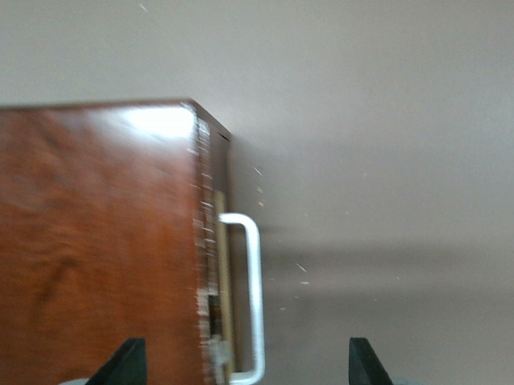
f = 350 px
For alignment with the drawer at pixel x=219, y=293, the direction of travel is left.
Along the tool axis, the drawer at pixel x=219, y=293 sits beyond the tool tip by 141 mm.
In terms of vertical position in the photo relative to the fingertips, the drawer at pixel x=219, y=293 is further up.
